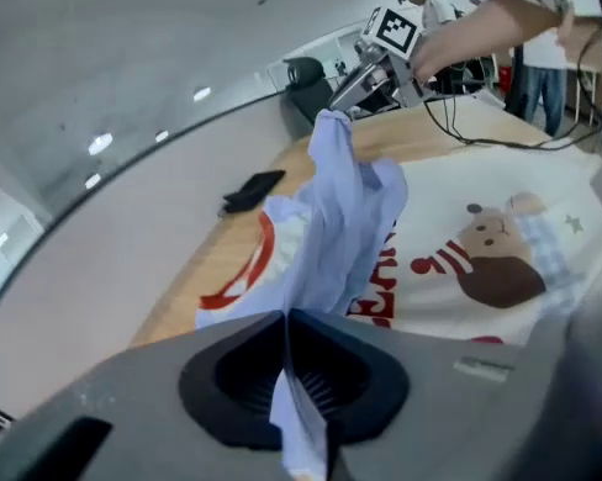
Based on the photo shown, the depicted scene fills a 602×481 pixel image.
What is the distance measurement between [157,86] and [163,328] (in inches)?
234.32

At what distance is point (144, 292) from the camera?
0.295m

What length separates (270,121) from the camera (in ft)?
2.265

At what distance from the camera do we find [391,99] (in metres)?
0.249

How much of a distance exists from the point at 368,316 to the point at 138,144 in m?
7.068

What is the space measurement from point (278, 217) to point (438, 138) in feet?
1.302

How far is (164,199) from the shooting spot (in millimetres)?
335

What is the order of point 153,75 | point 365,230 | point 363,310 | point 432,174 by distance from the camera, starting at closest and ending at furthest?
point 363,310, point 365,230, point 432,174, point 153,75

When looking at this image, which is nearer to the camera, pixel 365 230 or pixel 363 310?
pixel 363 310

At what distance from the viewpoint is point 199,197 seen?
412mm

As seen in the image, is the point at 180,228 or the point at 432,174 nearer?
the point at 432,174

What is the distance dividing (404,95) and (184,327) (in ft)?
1.662

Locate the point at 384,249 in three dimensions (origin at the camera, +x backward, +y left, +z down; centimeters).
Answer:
(-20.8, -9.5, 1.2)

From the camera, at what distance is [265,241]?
11.61 inches

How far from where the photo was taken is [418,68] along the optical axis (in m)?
0.192

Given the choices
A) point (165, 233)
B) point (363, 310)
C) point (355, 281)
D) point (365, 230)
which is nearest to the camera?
point (363, 310)

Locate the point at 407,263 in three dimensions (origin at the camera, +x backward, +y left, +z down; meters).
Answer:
(-0.181, -0.109, 0.025)

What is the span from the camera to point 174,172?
351 millimetres

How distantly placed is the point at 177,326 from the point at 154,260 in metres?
0.155

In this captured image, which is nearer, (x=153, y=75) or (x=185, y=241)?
(x=185, y=241)

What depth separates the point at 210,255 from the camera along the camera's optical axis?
1.180 feet

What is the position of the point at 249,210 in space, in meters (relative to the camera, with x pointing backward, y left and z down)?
(-0.439, 0.125, -0.073)

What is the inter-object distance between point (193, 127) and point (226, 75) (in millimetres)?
5792
